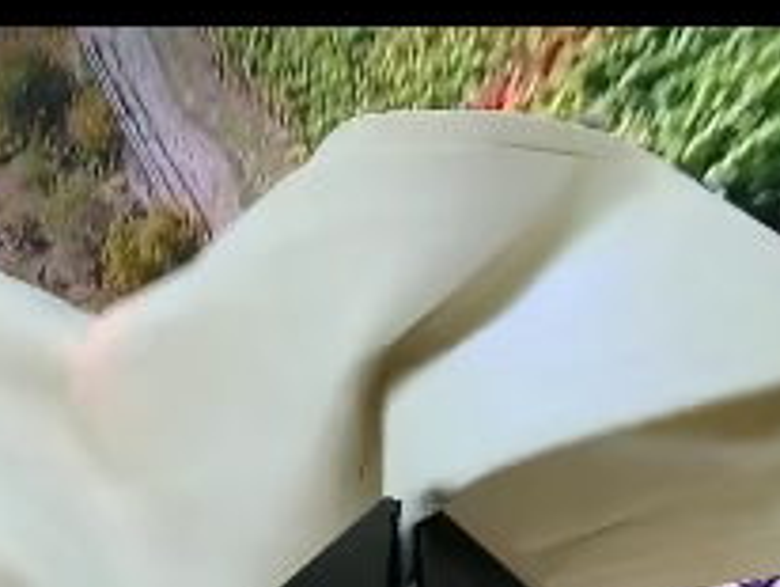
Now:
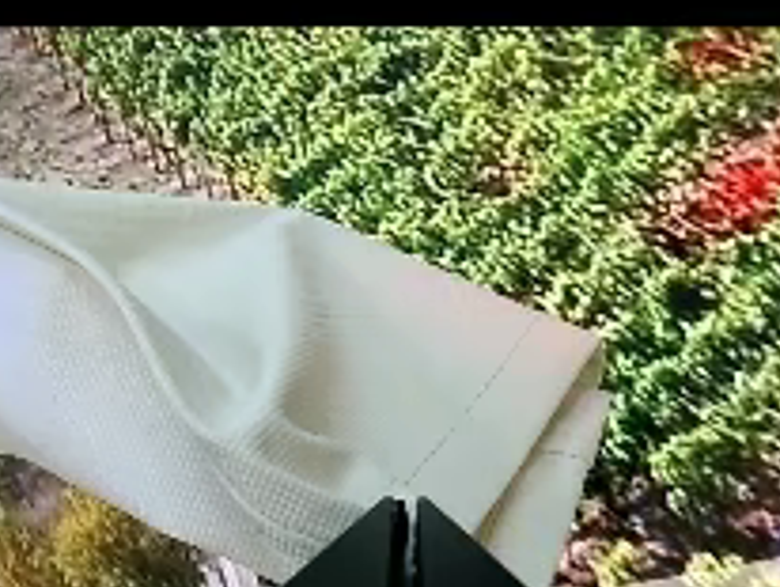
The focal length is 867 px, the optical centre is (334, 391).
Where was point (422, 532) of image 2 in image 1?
on the gripper
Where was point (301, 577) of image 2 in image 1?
on the gripper
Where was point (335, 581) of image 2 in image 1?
on the gripper
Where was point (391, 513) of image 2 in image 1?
on the gripper
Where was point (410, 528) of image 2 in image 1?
on the gripper
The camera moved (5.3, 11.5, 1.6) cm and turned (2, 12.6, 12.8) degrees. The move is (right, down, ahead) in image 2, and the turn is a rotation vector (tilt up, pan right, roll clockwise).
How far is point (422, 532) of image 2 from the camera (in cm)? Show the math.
Same point in image 1: it moves with the camera, so can't triangulate
Depth ≈ 14.7 cm
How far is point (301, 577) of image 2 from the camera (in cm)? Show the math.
Same point in image 1: it moves with the camera, so can't triangulate
Depth ≈ 12.7 cm
